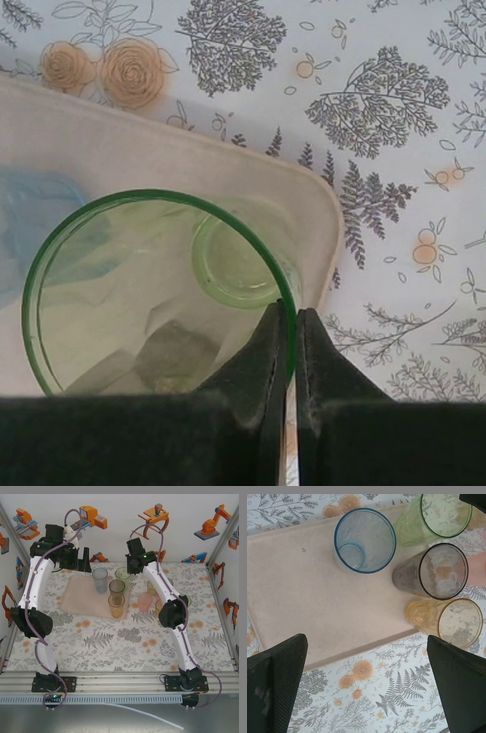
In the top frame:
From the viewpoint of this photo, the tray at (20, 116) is 288 millimetres away.
